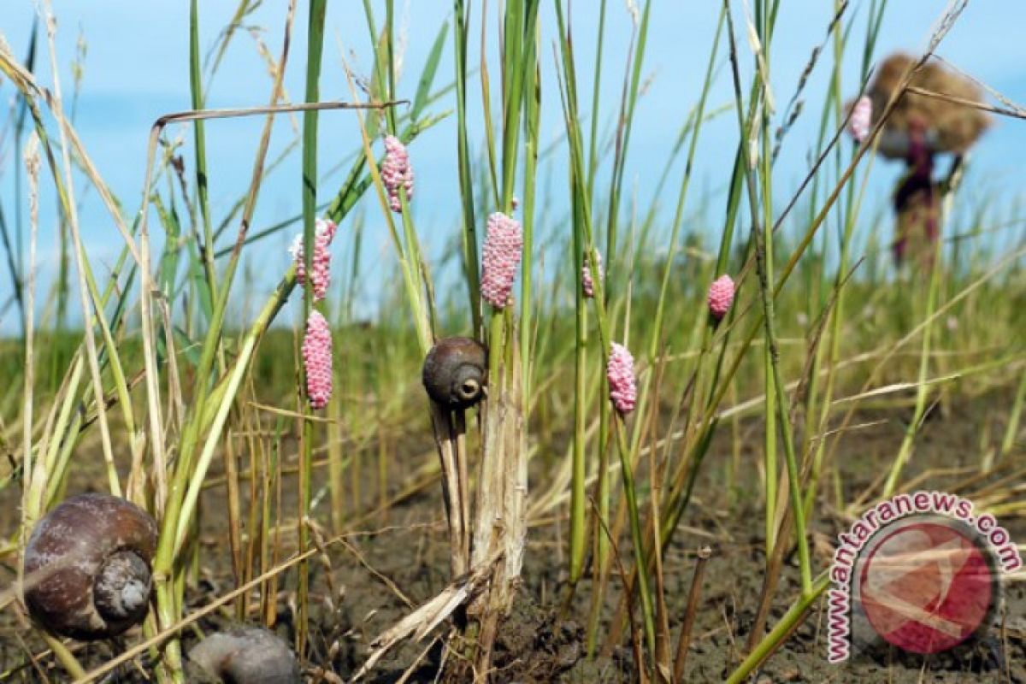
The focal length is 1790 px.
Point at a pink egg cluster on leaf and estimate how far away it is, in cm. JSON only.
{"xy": [317, 360], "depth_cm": 63.3}
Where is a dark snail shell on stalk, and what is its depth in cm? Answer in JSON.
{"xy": [91, 567], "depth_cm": 58.5}
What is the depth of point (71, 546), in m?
0.58
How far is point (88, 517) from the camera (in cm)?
58.9
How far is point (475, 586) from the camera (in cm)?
62.2
